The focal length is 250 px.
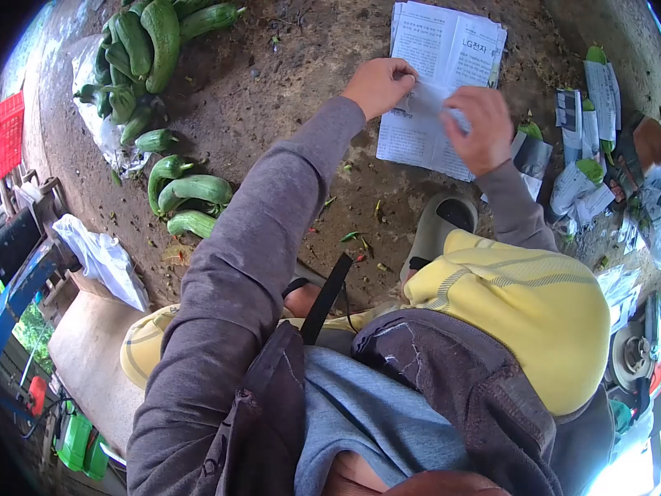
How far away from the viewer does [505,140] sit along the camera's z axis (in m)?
0.23

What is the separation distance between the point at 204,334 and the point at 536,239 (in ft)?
1.23

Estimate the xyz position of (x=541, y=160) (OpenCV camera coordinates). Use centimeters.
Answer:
(34.3, -14.7, 29.1)

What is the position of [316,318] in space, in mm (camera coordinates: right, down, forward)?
(-18, 91, 317)

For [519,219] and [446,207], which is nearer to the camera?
[519,219]

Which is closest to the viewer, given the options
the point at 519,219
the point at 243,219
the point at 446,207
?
the point at 243,219

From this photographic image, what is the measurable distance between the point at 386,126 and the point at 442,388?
1.252 feet

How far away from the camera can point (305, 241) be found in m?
0.55

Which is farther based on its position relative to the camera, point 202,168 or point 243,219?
point 202,168

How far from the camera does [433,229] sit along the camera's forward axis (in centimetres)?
42.9

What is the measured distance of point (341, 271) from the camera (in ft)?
1.30

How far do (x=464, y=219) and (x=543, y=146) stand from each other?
20.2 cm

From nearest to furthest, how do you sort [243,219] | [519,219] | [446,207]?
[243,219], [519,219], [446,207]

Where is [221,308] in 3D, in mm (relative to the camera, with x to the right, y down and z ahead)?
(-92, 50, 195)

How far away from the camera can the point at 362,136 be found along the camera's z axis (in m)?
0.40

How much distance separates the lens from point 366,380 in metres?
0.17

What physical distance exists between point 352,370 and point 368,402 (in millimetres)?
30

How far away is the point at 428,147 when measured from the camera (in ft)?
1.21

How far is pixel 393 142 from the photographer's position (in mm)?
380

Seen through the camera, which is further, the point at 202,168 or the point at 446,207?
the point at 202,168

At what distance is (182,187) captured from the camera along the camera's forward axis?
46.5 cm

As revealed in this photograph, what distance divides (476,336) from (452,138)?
25.1cm

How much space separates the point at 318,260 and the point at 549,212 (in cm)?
52.2
